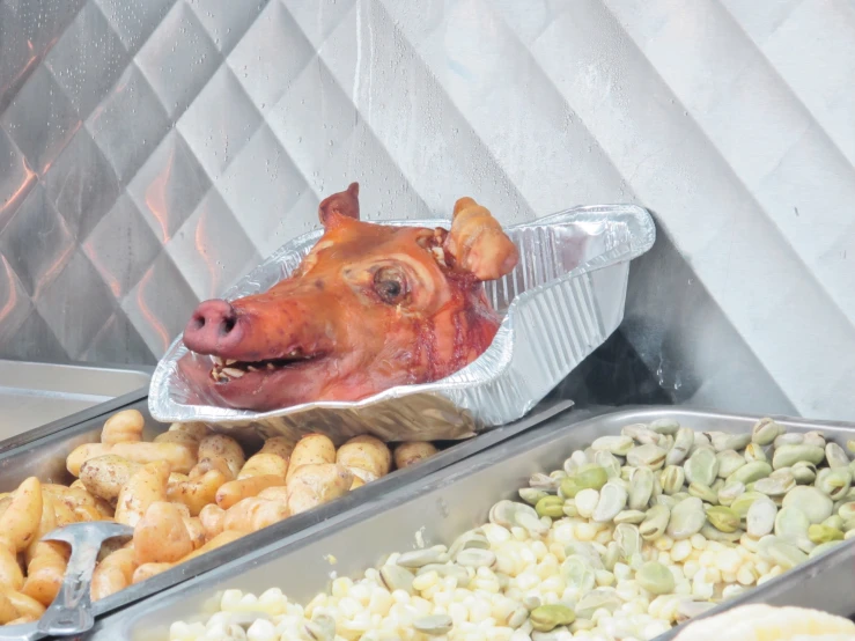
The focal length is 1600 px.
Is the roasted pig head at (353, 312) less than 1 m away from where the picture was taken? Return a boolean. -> False
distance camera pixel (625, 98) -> 1.44 m.
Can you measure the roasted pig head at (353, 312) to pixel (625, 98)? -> 0.34 m.
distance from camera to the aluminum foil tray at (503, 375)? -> 1.26 m.
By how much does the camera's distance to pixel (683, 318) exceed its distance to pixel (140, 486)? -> 0.24 m.
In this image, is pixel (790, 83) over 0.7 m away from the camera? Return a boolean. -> True
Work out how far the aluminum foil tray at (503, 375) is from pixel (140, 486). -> 0.29 m.
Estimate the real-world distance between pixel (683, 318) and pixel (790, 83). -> 0.23 m.
